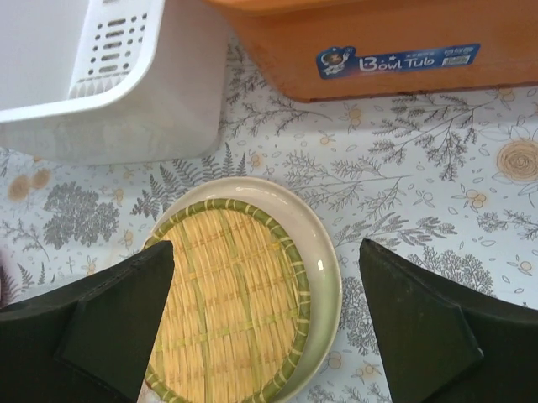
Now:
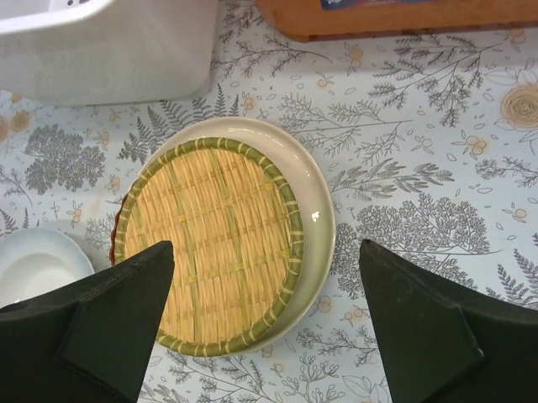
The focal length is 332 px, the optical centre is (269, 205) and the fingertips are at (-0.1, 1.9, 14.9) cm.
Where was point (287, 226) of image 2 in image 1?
[295, 286]
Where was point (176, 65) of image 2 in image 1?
[187, 131]
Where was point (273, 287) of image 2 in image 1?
[282, 347]
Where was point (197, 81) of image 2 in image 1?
[206, 141]
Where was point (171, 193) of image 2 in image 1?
[182, 251]
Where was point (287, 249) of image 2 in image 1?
[295, 309]
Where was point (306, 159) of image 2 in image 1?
[311, 218]
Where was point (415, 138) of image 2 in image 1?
[416, 192]
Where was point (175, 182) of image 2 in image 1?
[186, 241]
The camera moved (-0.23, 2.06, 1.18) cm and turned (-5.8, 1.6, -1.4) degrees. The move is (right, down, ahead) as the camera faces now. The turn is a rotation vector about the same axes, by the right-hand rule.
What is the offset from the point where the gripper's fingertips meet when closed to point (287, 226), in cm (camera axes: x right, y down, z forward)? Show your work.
Match in image 1: (295, 286)
Lens distortion: small
Corrected for the turn = (295, 286) rotated by (5.8, -1.6, 1.4) degrees = (284, 252)
Disparity in y = 252 - 226 = 26 px
Pixels from centre = 252 - 205 = 47 px
Depth = (focal length * move down - pixels from centre * move ahead) / disparity = (332 * 2.06 - 47 * 1.18) / 26 = (683.92 - 55.46) / 26 = 628.46 / 26 = 24.2 cm
Right of the camera = (x - centre x) * depth / focal length = (287 - 269) * 24.2 / 332 = 1.3 cm
Down from the camera = (y - centre y) * depth / focal length = (226 - 205) * 24.2 / 332 = 1.5 cm
Offset = (right, down, depth) - fingertips = (1.3, 1.5, 24.2) - (-0.1, 1.9, 14.9) = (1.4, -0.4, 9.3) cm
Between the fingers? no
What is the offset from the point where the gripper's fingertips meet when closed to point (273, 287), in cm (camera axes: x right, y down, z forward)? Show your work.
Match in image 1: (282, 347)
Lens distortion: small
Corrected for the turn = (282, 347) rotated by (5.8, -1.6, 1.4) degrees = (269, 309)
Disparity in y = 309 - 287 = 22 px
Pixels from centre = 309 - 205 = 104 px
Depth = (focal length * move down - pixels from centre * move ahead) / disparity = (332 * 2.06 - 104 * 1.18) / 22 = (683.92 - 122.72) / 22 = 561.2 / 22 = 25.5 cm
Right of the camera = (x - centre x) * depth / focal length = (273 - 269) * 25.5 / 332 = 0.3 cm
Down from the camera = (y - centre y) * depth / focal length = (287 - 205) * 25.5 / 332 = 6.3 cm
Offset = (right, down, depth) - fingertips = (0.3, 6.3, 25.5) - (-0.1, 1.9, 14.9) = (0.4, 4.4, 10.6) cm
Between the fingers? no
